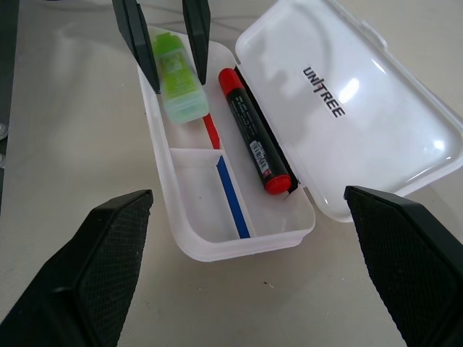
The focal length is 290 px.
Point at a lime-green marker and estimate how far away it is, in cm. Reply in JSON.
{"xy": [184, 95], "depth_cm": 17.7}
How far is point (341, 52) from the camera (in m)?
0.204
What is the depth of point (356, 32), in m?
0.200
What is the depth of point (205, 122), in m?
0.237
